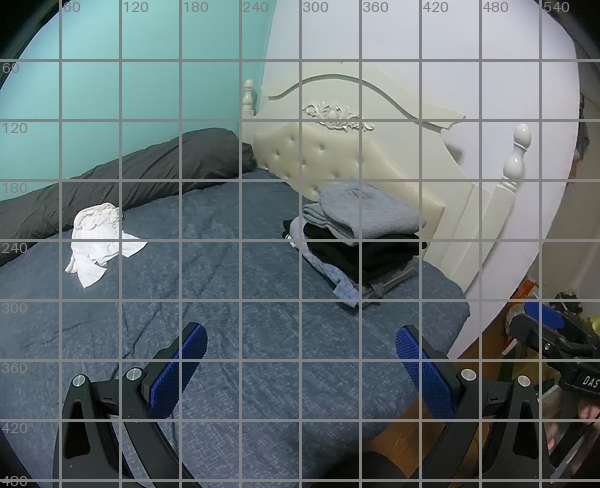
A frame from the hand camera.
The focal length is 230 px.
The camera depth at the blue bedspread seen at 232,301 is 56 centimeters.
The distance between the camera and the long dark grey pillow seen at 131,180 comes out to 79 centimeters.
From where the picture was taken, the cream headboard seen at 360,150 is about 77 centimeters away.
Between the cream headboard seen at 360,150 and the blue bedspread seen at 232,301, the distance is 67 centimeters.
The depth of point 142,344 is 40 centimeters.
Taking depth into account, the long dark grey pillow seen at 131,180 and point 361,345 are 109 centimeters apart.
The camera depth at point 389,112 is 63 centimeters.
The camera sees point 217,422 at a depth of 31 centimeters.
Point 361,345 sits 47 centimeters from the camera.
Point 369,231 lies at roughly 44 centimeters from the camera.
